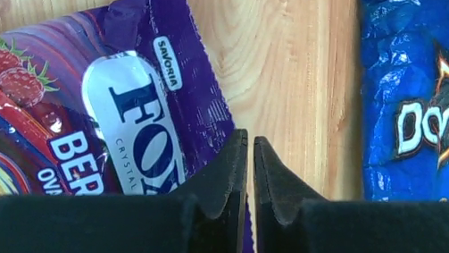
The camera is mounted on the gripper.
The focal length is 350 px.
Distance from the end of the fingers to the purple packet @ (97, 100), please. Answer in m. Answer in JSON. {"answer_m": 0.062}
